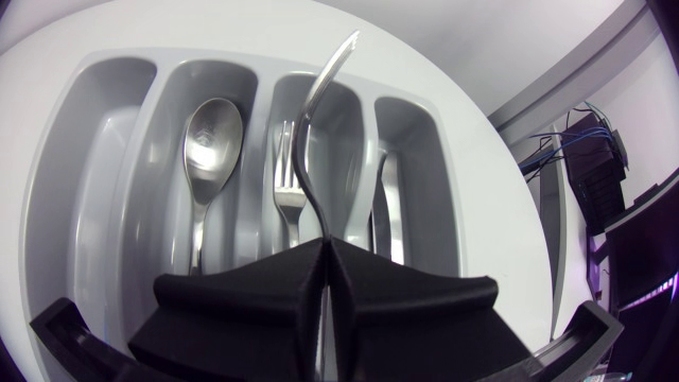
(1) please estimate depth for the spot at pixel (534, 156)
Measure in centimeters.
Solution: 71 cm
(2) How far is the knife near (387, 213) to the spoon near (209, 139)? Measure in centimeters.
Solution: 14 cm
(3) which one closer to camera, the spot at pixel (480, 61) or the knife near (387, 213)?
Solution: The knife near (387, 213)
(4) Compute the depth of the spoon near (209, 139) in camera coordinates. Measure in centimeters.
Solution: 14 cm
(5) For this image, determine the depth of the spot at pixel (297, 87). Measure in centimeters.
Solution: 15 cm
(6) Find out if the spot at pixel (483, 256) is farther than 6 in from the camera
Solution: Yep
